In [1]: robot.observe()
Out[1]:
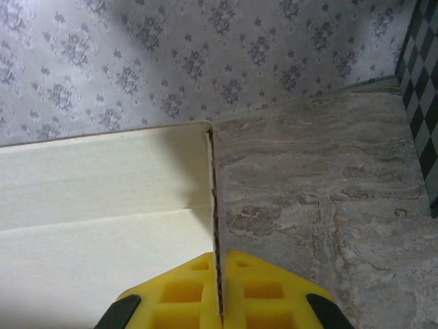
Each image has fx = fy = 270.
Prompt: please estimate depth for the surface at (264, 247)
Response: approx. 30.7 centimetres

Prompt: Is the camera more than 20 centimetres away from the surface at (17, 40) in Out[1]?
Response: yep

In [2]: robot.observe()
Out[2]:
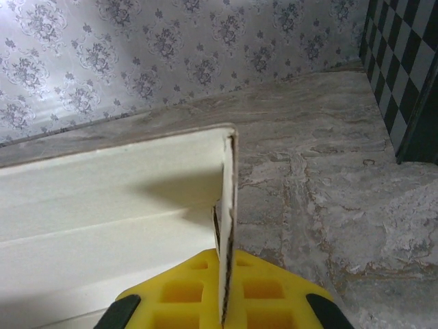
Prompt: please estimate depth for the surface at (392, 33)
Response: approx. 36.1 centimetres

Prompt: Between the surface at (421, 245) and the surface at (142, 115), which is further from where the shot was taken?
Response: the surface at (142, 115)

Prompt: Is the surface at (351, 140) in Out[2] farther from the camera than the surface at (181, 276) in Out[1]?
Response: yep

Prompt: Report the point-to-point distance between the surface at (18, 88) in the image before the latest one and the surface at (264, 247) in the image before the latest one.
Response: approx. 45.0 centimetres

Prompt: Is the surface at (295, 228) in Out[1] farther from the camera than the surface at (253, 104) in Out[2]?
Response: nope

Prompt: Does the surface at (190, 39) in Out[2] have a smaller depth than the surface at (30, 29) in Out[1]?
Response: nope

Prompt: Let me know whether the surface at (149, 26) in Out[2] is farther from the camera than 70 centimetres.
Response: nope

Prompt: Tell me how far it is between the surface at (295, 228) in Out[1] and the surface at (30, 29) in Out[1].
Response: approx. 45.6 centimetres

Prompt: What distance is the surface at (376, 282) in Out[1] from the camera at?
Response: approx. 26.2 centimetres

